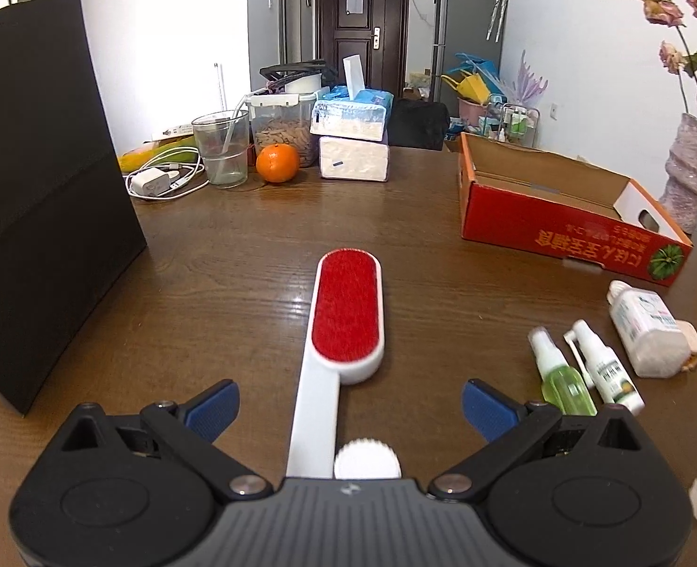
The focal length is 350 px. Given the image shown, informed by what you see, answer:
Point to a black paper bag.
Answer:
(43, 208)

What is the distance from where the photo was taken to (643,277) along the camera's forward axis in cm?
33.6

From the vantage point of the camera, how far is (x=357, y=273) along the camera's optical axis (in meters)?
0.287

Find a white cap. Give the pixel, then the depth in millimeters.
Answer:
(367, 459), 180 millimeters

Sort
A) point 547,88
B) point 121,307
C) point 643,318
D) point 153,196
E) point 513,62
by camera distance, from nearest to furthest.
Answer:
point 643,318 → point 121,307 → point 153,196 → point 547,88 → point 513,62

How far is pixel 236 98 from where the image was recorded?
7.888 feet

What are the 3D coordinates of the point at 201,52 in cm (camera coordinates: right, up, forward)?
(-115.0, 181.5, 213.7)

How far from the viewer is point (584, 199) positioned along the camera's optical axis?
1.657 feet

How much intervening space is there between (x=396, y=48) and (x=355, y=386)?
4.762m

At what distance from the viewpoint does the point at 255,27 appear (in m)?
2.161

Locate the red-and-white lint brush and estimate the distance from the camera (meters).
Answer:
(339, 339), 0.235 meters

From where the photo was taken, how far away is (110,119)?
2.510 m

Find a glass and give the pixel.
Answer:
(221, 149)

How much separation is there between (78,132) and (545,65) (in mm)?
2281

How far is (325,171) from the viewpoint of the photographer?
49.9 centimetres

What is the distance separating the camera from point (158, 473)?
0.181 feet

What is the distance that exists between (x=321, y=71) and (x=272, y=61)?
9.542 ft

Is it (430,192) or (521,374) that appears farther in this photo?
(430,192)

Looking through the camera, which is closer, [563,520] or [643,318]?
[563,520]

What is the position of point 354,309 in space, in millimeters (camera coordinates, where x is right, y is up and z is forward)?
(4, -19, 256)

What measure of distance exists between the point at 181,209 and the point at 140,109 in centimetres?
296.7
